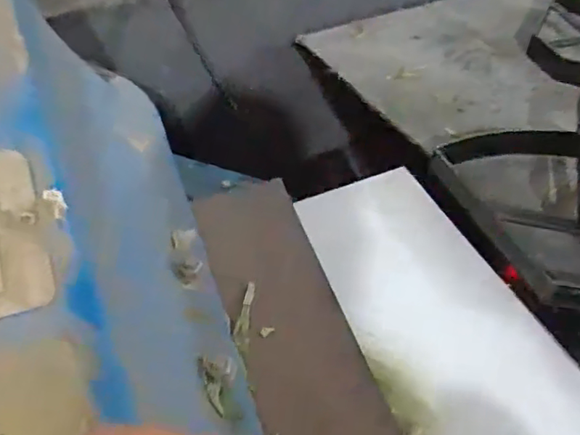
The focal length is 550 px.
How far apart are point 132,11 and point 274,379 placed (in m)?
0.598

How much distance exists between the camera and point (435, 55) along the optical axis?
806 mm

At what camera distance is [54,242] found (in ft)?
1.085

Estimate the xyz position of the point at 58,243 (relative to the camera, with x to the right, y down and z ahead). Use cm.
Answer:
(-12.2, 1.7, 33.1)

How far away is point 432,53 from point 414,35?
0.055m

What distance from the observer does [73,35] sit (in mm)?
783

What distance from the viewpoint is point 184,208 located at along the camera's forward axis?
50.5 centimetres

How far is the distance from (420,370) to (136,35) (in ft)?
2.026

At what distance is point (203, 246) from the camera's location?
48.0 centimetres

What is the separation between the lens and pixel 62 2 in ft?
2.472

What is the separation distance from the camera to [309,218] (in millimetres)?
578

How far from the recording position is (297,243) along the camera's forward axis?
1.603 feet

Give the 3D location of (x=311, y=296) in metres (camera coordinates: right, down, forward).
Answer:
(0.019, 0.065, 0.444)

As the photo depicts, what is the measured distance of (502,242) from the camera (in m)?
0.530

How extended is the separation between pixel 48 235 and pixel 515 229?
0.413 meters

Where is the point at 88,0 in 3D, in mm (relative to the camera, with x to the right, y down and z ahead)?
(-237, -263, 775)

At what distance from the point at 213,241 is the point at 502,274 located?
0.918ft

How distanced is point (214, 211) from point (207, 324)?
0.124 metres
